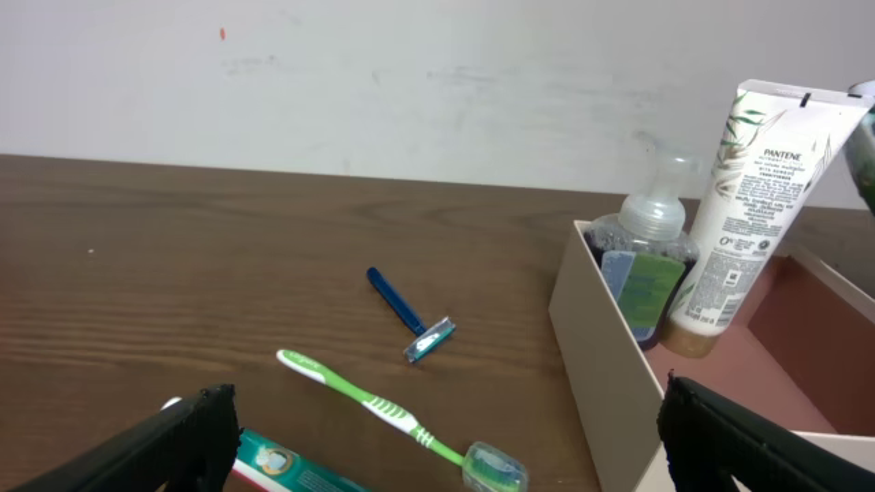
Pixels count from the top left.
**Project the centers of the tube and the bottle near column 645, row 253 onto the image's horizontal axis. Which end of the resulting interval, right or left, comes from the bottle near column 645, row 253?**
left

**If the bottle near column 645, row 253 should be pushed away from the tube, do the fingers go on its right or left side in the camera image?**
right

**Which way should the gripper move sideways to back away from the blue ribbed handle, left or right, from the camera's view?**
right

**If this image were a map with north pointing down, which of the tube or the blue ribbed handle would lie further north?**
the blue ribbed handle

